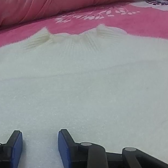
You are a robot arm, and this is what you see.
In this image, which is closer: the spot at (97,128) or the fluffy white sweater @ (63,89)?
spot at (97,128)

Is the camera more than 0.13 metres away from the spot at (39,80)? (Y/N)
Y

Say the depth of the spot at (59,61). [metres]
0.276

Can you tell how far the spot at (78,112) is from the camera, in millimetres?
181

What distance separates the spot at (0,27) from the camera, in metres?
0.497

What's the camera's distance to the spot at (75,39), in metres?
0.327

